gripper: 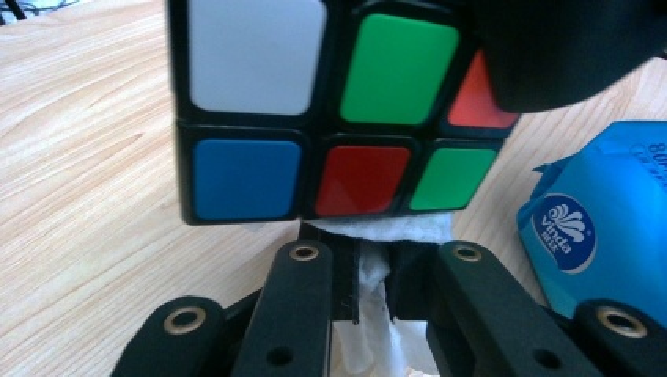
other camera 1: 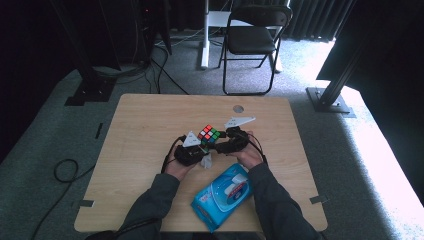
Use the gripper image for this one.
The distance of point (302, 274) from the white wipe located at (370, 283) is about 3.2 cm.
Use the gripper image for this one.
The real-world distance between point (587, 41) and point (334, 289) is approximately 7.8 cm.
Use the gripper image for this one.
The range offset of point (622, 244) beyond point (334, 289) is 3.0 cm.
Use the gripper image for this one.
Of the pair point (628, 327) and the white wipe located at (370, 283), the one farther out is the white wipe located at (370, 283).
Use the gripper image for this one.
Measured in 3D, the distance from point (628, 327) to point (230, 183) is 7.8 cm.
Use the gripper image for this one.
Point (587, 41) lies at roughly 3.5 cm from the camera.
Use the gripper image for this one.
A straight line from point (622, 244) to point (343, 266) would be 10.7 cm long.
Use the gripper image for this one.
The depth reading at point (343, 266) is 9.4 cm.
